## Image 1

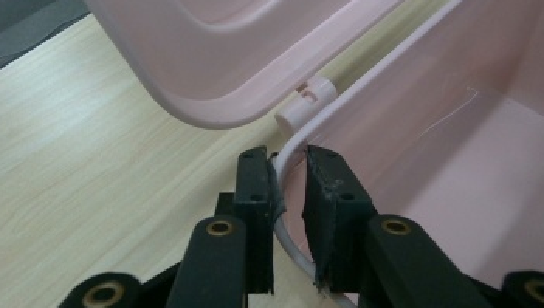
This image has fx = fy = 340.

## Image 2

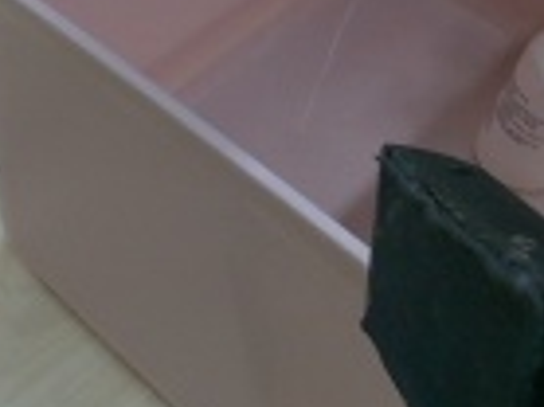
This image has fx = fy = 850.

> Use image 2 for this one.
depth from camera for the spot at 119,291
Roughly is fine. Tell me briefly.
Approximately 21 centimetres.
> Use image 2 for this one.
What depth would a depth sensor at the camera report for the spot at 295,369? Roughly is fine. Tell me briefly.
About 17 centimetres from the camera.
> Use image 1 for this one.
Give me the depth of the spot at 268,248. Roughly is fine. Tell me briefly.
8 centimetres from the camera.
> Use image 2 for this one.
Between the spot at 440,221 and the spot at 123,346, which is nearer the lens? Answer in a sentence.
That would be the spot at 440,221.
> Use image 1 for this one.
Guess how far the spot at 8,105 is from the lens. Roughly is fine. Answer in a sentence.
It's about 29 centimetres away.
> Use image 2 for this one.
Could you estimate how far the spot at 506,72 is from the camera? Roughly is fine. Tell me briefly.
34 centimetres, roughly.
